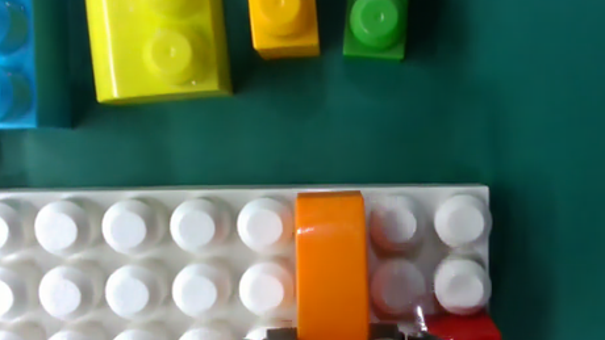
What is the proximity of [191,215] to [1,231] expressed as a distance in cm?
9.1

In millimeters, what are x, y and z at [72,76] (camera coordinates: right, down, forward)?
(-121, -49, 325)

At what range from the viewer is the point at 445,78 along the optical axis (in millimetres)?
313

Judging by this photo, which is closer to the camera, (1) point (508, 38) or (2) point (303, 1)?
(2) point (303, 1)

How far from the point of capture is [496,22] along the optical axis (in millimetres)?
310

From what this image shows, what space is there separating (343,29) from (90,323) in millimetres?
197

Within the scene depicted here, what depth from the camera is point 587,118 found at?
308mm

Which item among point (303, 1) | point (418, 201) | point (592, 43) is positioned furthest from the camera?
point (592, 43)

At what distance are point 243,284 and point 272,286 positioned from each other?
1.4 cm

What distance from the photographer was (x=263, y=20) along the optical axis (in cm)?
26.1

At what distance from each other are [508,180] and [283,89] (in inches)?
5.11

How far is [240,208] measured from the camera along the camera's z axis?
0.969 ft

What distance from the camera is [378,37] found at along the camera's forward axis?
27.6 centimetres

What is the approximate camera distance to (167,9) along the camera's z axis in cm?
27.0

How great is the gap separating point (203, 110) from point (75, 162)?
7.4 cm

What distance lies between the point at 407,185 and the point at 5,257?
0.20 m

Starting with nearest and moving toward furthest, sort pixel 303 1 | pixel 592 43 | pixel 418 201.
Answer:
pixel 303 1 < pixel 418 201 < pixel 592 43

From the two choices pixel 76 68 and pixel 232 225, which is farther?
pixel 76 68

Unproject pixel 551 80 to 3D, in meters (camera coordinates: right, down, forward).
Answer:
(0.132, -0.047, 0.309)

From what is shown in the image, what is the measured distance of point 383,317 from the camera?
28.3 centimetres

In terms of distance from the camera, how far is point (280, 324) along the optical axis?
28.9 cm

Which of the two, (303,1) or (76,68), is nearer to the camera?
(303,1)

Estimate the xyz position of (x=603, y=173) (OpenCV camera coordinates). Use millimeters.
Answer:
(160, 2, 309)
